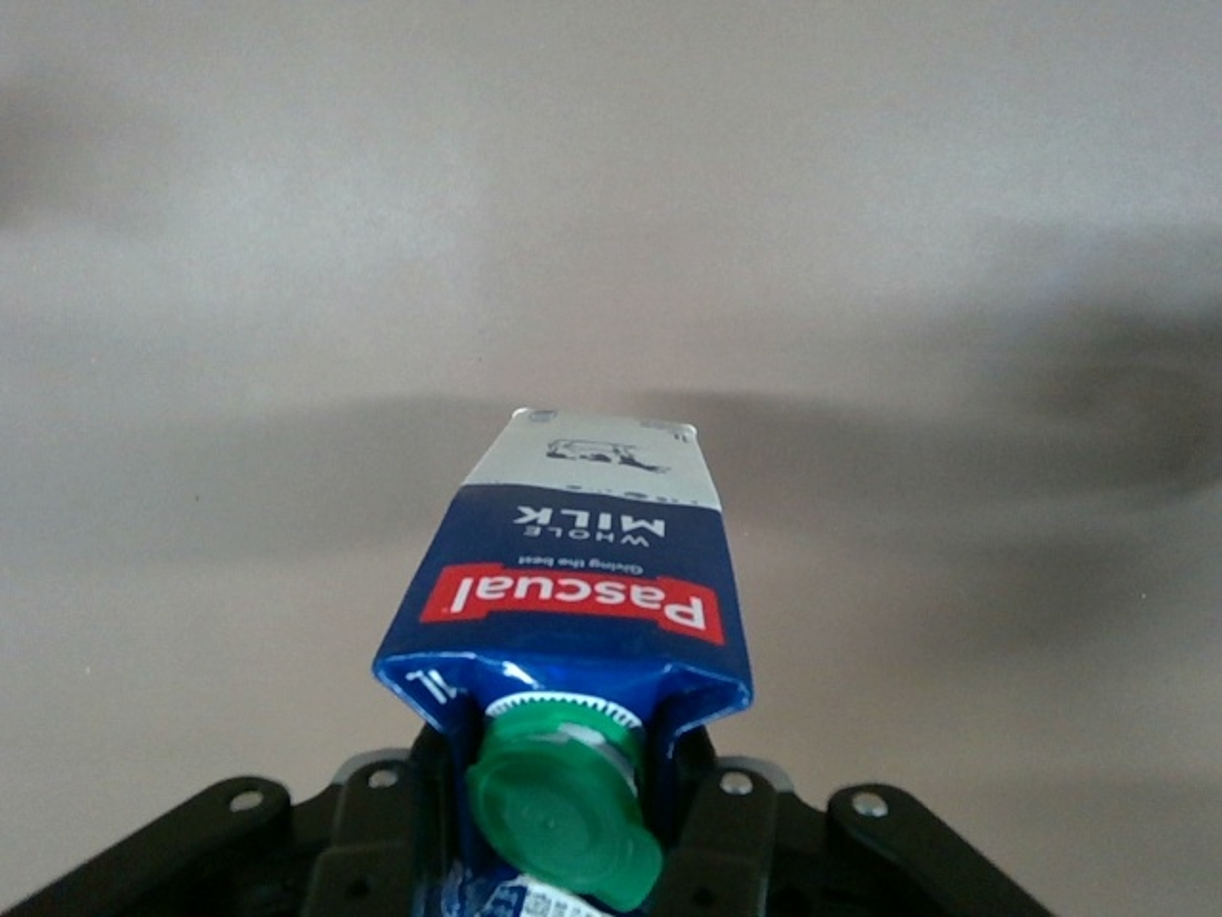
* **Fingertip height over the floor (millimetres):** 310
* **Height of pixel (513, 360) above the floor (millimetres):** 0
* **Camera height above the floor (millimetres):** 452
